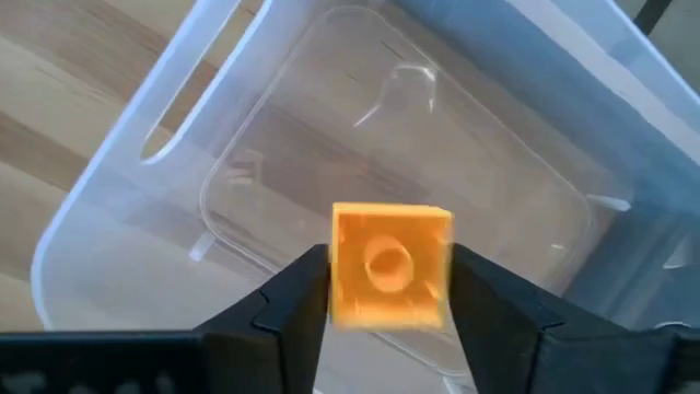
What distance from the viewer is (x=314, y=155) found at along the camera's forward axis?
6.45 inches

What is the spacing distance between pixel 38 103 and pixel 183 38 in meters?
0.063

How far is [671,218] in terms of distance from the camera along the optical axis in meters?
0.174

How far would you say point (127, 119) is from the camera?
147 millimetres

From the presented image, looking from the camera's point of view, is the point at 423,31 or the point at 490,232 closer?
the point at 423,31

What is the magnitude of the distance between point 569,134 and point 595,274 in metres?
0.078

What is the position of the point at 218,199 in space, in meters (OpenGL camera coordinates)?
(-0.063, 0.000, -0.160)

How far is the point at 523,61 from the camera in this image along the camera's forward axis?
0.524 feet

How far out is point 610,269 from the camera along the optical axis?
188mm

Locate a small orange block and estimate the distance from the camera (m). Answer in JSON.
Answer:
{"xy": [391, 266], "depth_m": 0.096}

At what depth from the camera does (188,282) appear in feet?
0.542

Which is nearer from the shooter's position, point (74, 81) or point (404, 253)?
point (404, 253)

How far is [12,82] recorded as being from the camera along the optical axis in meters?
0.138

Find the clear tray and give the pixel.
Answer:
(120,174)

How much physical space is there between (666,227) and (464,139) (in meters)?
0.112

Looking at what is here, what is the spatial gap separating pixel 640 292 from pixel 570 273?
0.033 meters

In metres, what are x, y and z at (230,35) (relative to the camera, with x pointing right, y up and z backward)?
(-0.053, 0.068, -0.147)

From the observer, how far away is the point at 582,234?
192mm

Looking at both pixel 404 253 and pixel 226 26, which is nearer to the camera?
pixel 404 253
